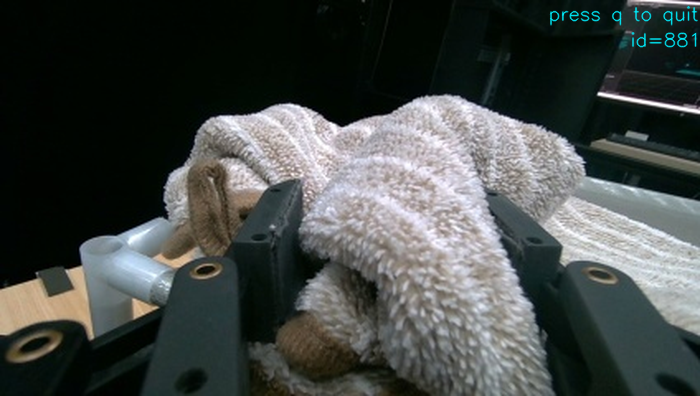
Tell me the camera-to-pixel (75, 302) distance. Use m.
Relative to the camera, pixel (75, 302) sits at a depth of 0.34 m.
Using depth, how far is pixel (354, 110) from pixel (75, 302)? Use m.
The direct distance between pixel (354, 110) and pixel (75, 302) works out to 1.32 m.
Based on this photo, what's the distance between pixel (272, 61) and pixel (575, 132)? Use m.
distance from pixel (272, 61) to pixel (575, 132) is roughly 1.20 m
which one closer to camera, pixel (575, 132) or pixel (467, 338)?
The nearer to the camera, of pixel (575, 132) and pixel (467, 338), is pixel (467, 338).
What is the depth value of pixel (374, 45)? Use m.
From where the picture was taken, pixel (374, 45) is about 1.45 m away.
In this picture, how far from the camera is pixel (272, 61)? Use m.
Pixel (272, 61) appears at a camera distance of 1.33 m.
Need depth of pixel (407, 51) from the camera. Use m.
In camera coordinates, pixel (407, 51) has a depth of 1.43 m.
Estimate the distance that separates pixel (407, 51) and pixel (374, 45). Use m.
The Euclidean distance from pixel (407, 51) to pixel (374, 45) measures 0.14 m.
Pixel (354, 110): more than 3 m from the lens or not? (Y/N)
N.
